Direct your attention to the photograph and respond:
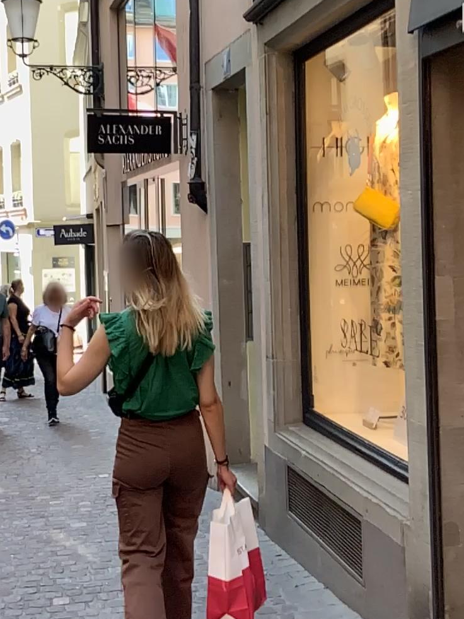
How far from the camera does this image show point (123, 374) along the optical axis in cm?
346

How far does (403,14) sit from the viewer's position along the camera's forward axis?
3520 millimetres

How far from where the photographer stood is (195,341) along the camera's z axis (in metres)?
3.52

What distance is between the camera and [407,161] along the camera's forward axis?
3.61 m

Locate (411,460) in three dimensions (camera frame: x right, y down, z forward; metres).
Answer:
(0.66, 0.55, 3.74)

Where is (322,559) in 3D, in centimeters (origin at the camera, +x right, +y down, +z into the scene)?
(43, 118, 483)

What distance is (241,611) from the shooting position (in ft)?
12.1

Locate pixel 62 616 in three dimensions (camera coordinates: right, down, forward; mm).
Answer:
(-733, 1323, 4355)

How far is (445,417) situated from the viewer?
12.0 ft

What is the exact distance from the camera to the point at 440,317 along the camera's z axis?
3.64 m

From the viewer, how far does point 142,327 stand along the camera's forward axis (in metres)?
3.43

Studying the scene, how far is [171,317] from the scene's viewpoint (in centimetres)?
343
